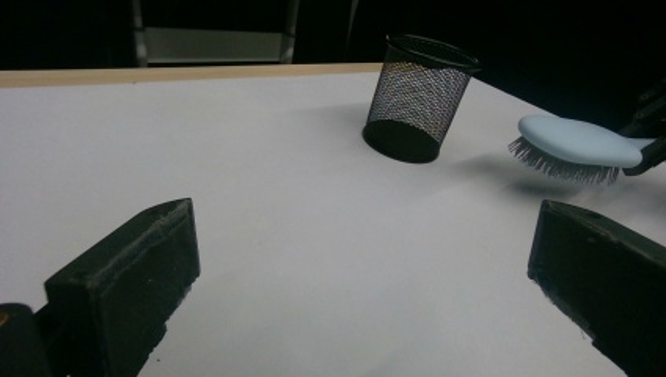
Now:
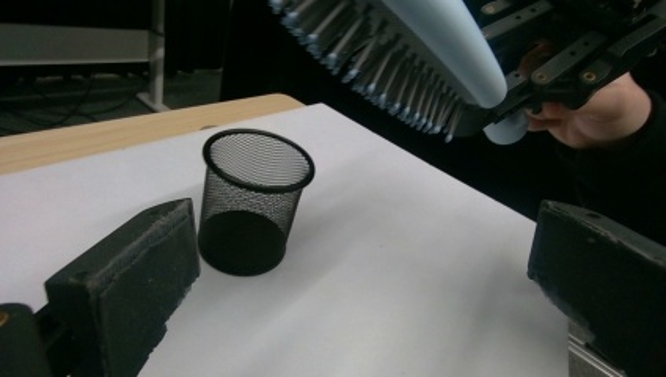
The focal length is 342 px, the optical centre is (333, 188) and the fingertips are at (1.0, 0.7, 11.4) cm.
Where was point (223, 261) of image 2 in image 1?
[385, 146]
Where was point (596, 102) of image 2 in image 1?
out of view
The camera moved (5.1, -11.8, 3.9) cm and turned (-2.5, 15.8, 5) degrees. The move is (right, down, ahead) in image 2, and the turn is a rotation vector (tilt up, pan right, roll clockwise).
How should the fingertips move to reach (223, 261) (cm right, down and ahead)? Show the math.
Same point in image 1: (385, 146)
Lens distortion: small
Corrected for the turn = (385, 146) rotated by (2.5, -15.8, -5) degrees = (286, 131)
Shift in y = 131 - 261 = -130 px
Pixels from centre = 131 - 188 = -57 px
Depth = (focal length · move down - pixels from centre · move ahead) / shift = (342 · (-11.8) - (-57) · 3.9) / (-130) = (-4035.6 - (-222.3)) / (-130) = -3813.3 / (-130) = 29.3 cm
Right of the camera = (x - centre x) · depth / focal length = (223 - 333) · 29.3 / 342 = -9.4 cm
Down from the camera = (y - centre y) · depth / focal length = (261 - 188) · 29.3 / 342 = 6.3 cm
Offset = (right, down, depth) - fingertips = (-9.4, 6.3, 29.3) - (1.0, 0.7, 11.4) = (-10.4, 5.6, 17.9) cm
If I closed now, would that point be between the fingertips? no
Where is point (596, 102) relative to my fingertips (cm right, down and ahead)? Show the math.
Same point in image 1: out of view, so can't triangulate
Depth ≈ 20.7 cm
Right of the camera ≈ 16.1 cm
Down from the camera ≈ -5.3 cm
Offset = (right, down, depth) - fingertips = (16.1, -5.3, 20.7) - (1.0, 0.7, 11.4) = (15.1, -6.0, 9.3) cm
If I closed now, would that point be between the fingertips? no
